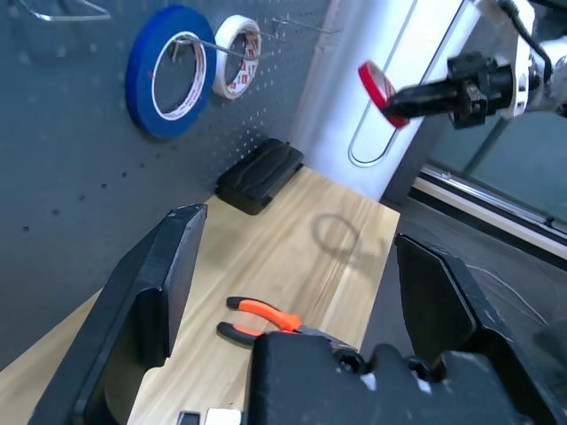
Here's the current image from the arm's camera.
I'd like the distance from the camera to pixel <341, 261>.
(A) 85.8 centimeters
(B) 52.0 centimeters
(B)
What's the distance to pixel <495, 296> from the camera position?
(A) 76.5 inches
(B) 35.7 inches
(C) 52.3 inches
(C)
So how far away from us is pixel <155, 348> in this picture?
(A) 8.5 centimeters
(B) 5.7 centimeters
(A)
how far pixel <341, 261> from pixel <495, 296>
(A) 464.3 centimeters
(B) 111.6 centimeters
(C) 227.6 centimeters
(B)
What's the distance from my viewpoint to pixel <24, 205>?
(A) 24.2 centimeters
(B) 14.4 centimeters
(A)
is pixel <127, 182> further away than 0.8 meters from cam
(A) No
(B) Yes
(A)
